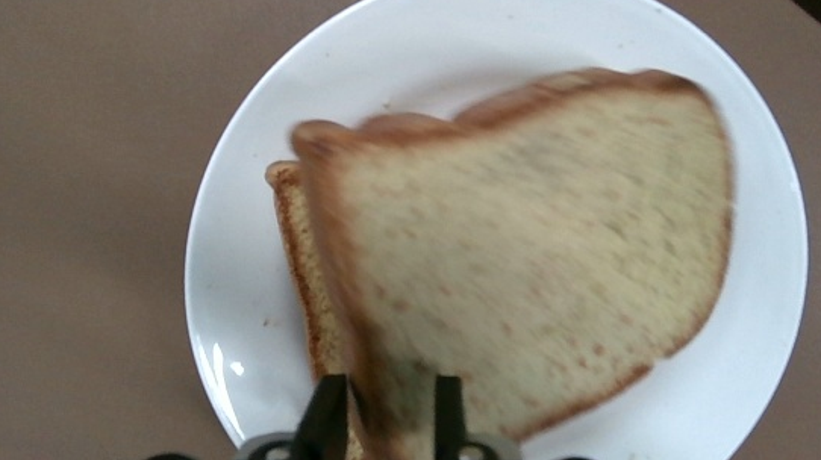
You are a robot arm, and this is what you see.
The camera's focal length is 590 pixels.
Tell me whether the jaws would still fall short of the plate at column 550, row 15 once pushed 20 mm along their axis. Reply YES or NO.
YES.
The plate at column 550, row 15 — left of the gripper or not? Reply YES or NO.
NO.
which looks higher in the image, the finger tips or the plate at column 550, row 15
The plate at column 550, row 15.
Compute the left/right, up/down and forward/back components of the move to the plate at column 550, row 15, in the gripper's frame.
52 mm to the right / 118 mm up / 51 mm forward.
